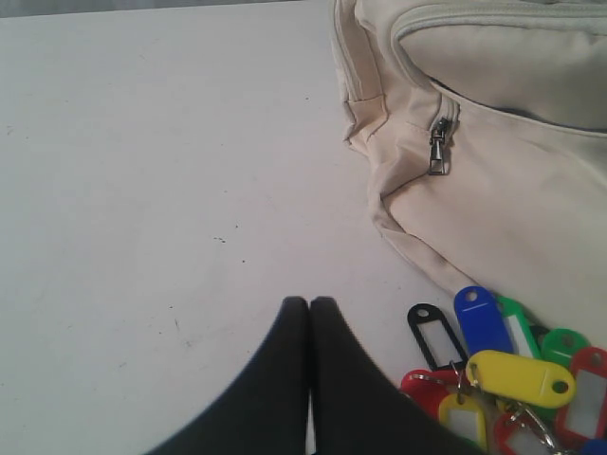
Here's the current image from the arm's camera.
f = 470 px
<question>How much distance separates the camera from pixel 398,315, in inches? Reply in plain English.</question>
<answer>Pixel 398,315 sits about 10.8 inches away.</answer>
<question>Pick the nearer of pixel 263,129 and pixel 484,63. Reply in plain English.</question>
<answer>The nearer one is pixel 484,63.</answer>
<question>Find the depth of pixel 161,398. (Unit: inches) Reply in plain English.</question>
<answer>About 9.6 inches from the camera.</answer>
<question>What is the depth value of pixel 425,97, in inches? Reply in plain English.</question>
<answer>Maybe 12.9 inches.</answer>
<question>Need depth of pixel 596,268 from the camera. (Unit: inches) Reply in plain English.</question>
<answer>Its depth is about 9.9 inches.</answer>
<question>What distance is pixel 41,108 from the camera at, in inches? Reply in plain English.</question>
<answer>18.4 inches or so.</answer>
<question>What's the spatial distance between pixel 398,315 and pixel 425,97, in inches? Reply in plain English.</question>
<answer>About 6.0 inches apart.</answer>
